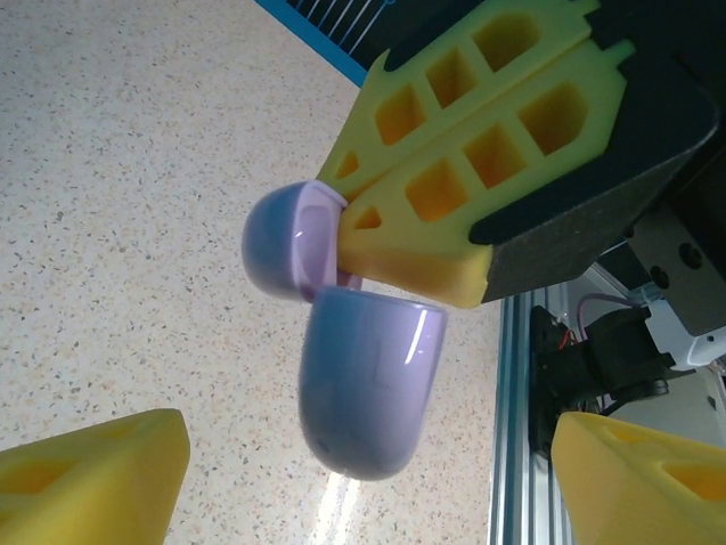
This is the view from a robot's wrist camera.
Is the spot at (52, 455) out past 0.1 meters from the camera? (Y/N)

N

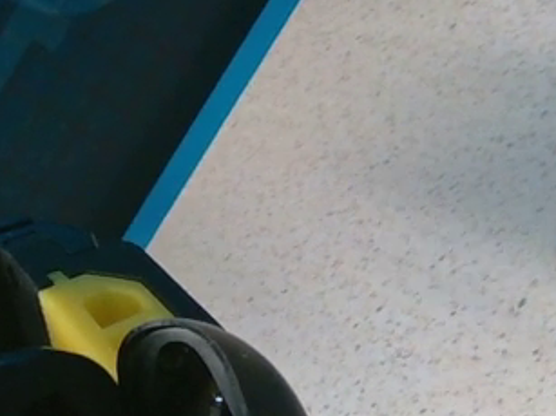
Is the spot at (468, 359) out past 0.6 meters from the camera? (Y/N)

N

